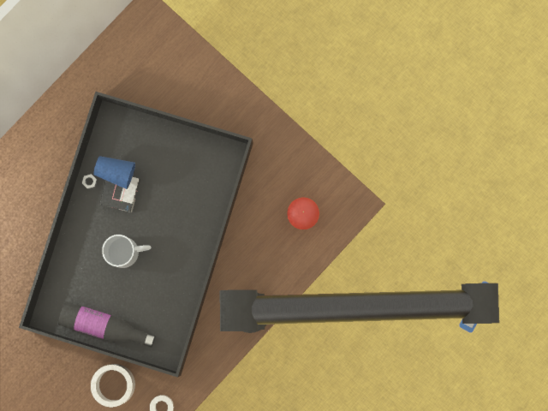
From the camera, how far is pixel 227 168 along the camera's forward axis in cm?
283.9

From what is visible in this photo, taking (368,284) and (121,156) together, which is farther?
(368,284)

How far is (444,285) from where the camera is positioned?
11.601 ft

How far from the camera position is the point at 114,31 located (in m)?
2.88

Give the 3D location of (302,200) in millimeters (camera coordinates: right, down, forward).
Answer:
(69, -11, 2768)

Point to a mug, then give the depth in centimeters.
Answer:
(122, 251), 281.9 centimeters

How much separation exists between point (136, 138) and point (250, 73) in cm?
84.7

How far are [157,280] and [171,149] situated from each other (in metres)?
0.33

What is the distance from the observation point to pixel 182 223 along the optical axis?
2.83 metres

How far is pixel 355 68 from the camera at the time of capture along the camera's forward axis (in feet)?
11.84

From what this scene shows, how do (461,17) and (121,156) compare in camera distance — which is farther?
(461,17)

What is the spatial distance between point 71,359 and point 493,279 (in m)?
1.39

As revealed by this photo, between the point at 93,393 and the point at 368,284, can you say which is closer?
the point at 93,393

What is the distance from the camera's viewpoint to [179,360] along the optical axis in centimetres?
279.4

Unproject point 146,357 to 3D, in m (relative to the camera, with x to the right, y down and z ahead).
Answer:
(-0.311, 0.371, 2.796)

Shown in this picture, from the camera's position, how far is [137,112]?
112.49 inches

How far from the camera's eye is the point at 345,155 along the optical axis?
3583mm

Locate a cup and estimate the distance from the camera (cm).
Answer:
[115, 170], 274.9 cm

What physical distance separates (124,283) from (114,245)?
0.10 m
